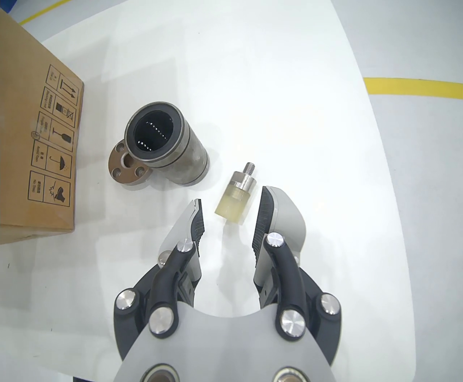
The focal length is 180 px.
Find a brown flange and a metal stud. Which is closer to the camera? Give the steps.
Brown flange: at (124, 167), depth ≈ 19.5 cm
Metal stud: at (237, 192), depth ≈ 16.9 cm
Depths: 16.9 < 19.5
Closer: metal stud
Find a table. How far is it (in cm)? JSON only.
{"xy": [289, 108], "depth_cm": 19.7}
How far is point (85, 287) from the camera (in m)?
0.21
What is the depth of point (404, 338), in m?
0.14
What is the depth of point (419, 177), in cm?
70.0
